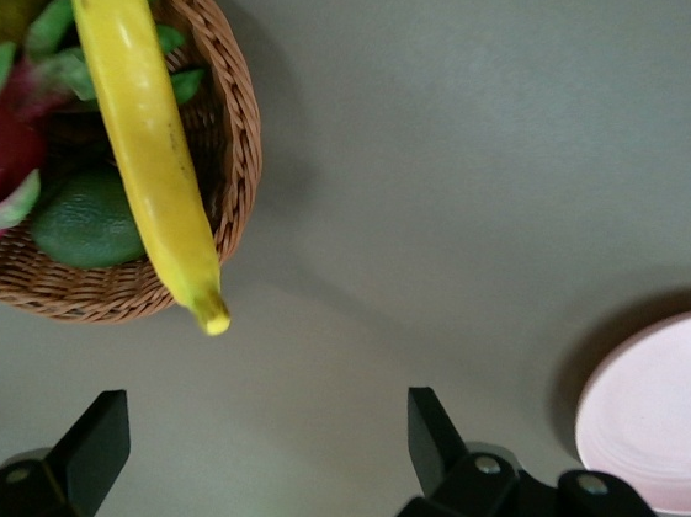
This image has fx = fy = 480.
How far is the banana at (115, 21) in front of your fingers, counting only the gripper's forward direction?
7.0cm
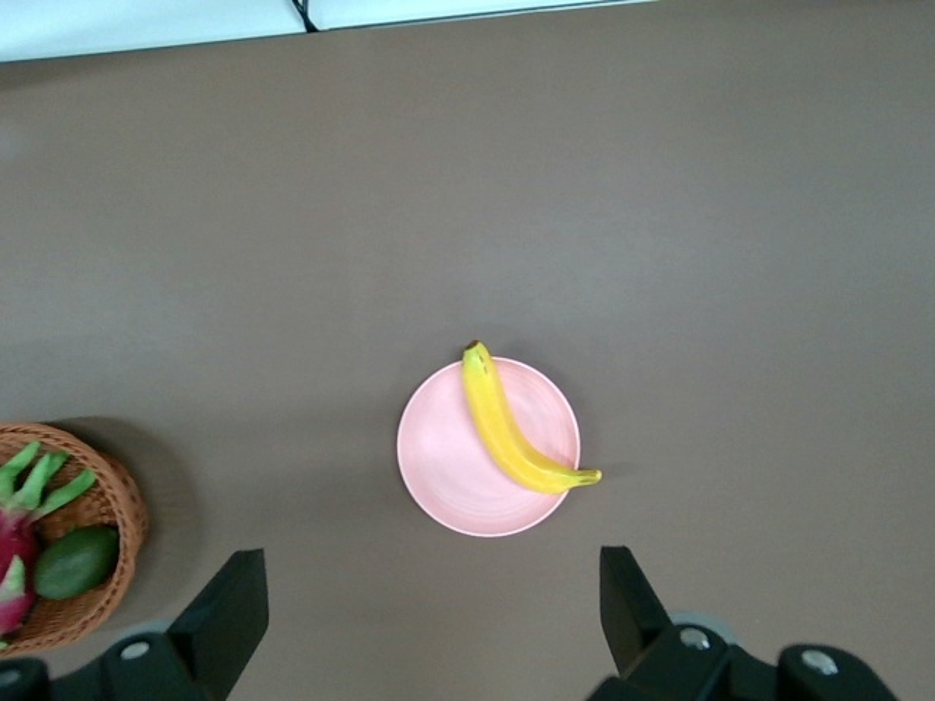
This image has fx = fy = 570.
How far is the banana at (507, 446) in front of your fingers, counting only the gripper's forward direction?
42.5cm
